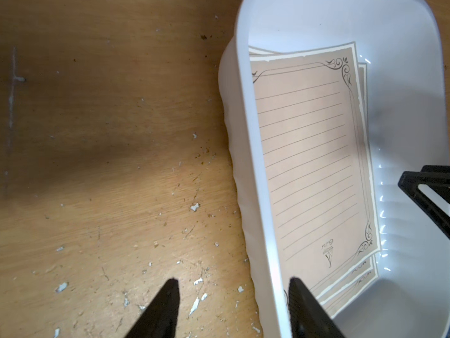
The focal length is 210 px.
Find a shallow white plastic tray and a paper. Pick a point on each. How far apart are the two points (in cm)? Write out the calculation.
Shallow white plastic tray: pixel (301, 11), depth ≈ 16.5 cm
Paper: pixel (307, 89), depth ≈ 22.5 cm
Gap across the image ≈ 4.5 cm
Depth gap = 22.5 − 16.5 = 6.0 cm
Distance = √(gap across the image² + depth gap²) = √(4.5² + 6.0²) = 7.5 cm
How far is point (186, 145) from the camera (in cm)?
17.6
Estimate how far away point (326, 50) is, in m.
0.230
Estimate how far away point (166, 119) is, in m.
0.168
